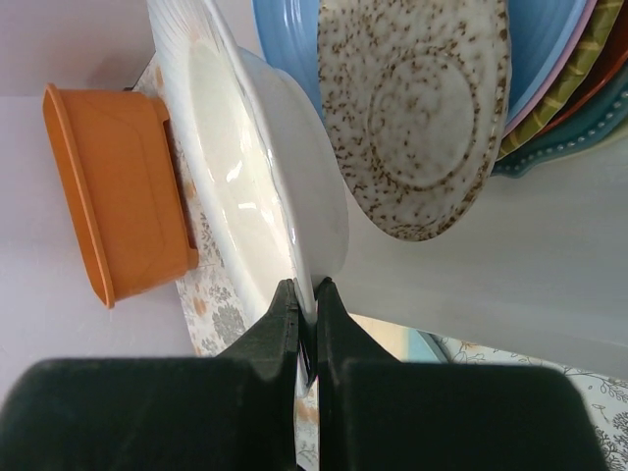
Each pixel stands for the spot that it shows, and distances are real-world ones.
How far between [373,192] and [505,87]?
0.088 metres

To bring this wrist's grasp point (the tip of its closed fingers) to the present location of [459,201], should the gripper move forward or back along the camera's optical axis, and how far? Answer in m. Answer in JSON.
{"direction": "forward", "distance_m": 0.026}

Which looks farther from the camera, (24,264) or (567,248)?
(24,264)

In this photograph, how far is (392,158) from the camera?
20.8cm

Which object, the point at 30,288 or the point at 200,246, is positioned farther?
the point at 30,288

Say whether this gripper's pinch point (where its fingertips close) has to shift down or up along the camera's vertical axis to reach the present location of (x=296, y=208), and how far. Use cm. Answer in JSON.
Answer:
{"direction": "up", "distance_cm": 2.9}

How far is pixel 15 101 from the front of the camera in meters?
0.771

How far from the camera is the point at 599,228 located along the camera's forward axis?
208 mm

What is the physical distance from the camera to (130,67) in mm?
732

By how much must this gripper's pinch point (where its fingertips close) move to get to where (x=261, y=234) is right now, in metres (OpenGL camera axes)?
(-0.028, 0.022, -0.062)

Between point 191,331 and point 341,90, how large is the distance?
31.54 inches

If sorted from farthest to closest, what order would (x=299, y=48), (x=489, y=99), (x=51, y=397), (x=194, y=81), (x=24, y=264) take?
(x=24, y=264)
(x=299, y=48)
(x=194, y=81)
(x=489, y=99)
(x=51, y=397)

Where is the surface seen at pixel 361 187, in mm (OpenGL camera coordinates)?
(27, 29, -218)

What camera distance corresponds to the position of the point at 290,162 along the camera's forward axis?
122 millimetres

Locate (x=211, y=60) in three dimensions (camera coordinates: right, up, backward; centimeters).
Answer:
(-4.7, 8.3, -17.7)

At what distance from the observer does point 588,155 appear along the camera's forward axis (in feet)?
0.661

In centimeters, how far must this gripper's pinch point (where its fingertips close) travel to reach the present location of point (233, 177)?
10.1

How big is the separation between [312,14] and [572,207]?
0.650 feet

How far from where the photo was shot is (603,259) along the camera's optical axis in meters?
0.209

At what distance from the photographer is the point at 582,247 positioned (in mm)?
217

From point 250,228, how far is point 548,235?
177 mm

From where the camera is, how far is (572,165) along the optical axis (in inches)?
8.20

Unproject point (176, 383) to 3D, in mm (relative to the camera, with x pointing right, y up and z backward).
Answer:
(-12, -12, -33)

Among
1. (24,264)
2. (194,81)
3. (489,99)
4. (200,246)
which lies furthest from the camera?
(24,264)

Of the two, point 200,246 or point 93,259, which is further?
point 93,259

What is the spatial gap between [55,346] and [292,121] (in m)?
0.903

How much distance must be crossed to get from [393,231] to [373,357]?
126mm
